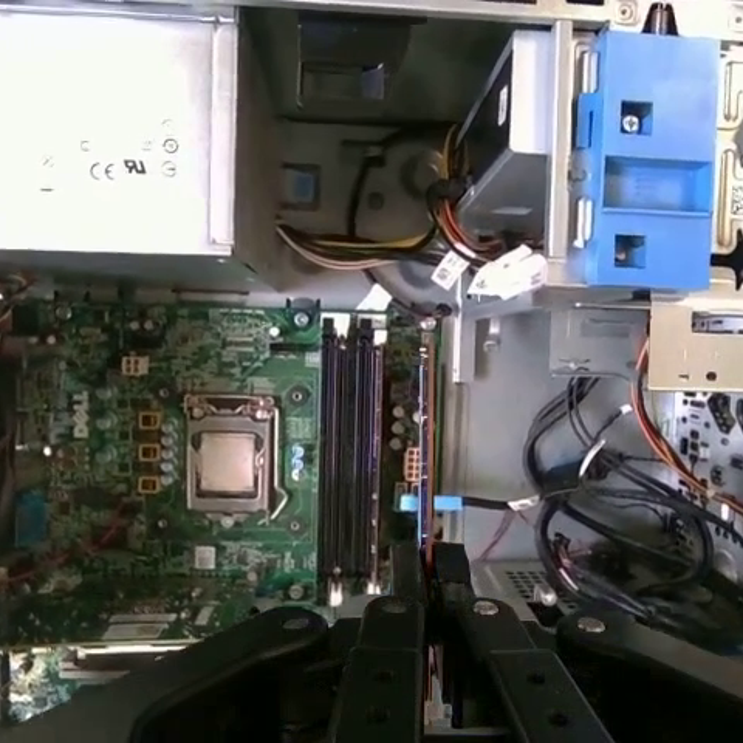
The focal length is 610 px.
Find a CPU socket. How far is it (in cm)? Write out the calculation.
Position in the image: (231, 479)
Edge pixels: (232, 397), (234, 513)
Size in pixels = sqrt((234 - 232)^2 + (513 - 397)^2) = 116 px
Real size ≈ 6.6 cm
Depth = focal length * real size / size in pixels = 610 * 6.6 / 116 = 34.7 cm
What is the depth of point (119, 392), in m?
0.343
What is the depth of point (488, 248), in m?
0.332
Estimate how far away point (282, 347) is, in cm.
34.4
